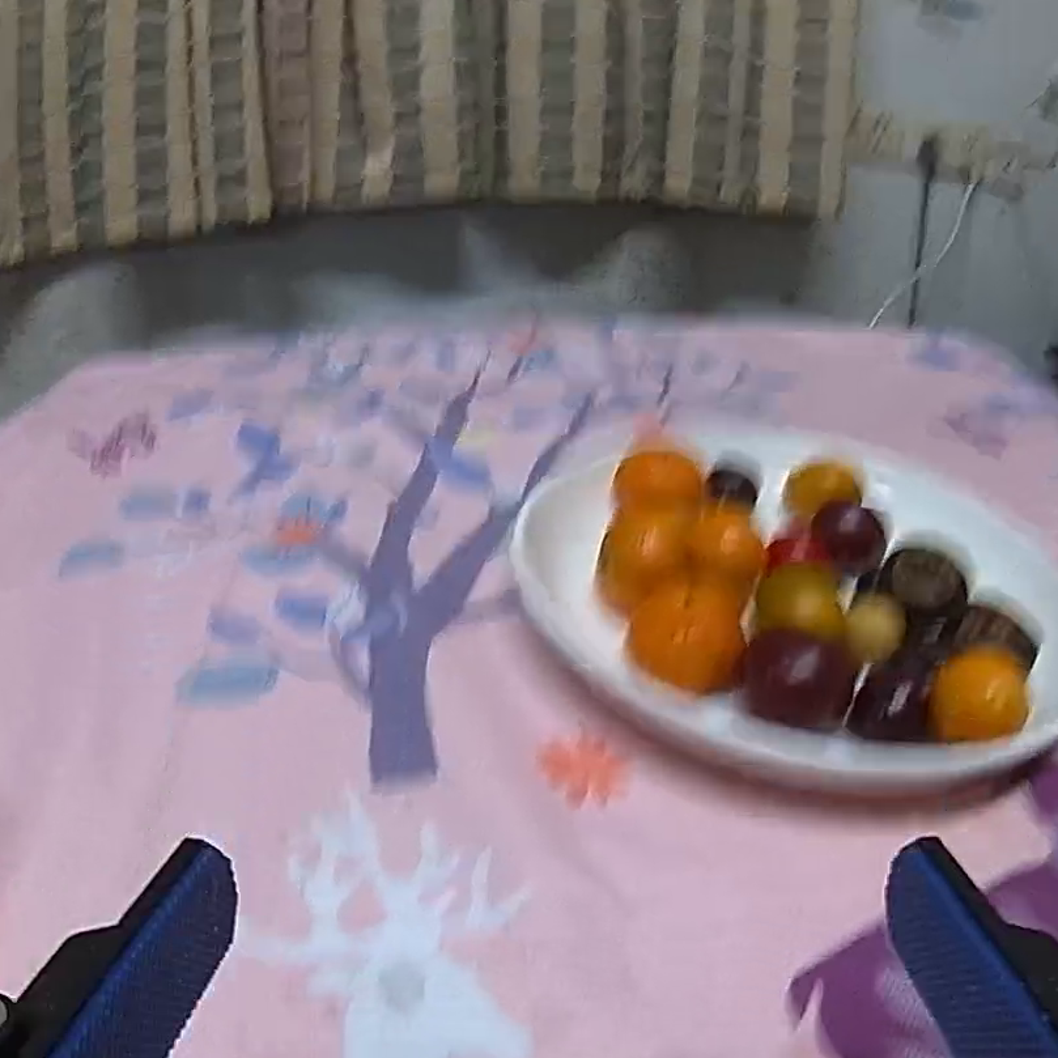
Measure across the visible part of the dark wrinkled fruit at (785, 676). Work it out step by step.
Physical size ≈ 3.8 cm
Edges: (741, 665), (852, 693)
Size in pixels = √((852 − 741)² + (693 − 665)²) = 114 px
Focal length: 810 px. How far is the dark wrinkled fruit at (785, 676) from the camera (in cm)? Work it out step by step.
Distance = focal length × physical size ÷ size in pixels = 810 × 3.8 ÷ 114 = 27.0 cm
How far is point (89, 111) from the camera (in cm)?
75.6
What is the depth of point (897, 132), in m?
0.99
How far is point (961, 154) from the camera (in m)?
1.01
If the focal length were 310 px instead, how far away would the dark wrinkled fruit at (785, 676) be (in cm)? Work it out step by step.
Distance = focal length × physical size ÷ size in pixels = 310 × 3.8 ÷ 114 = 10.3 cm
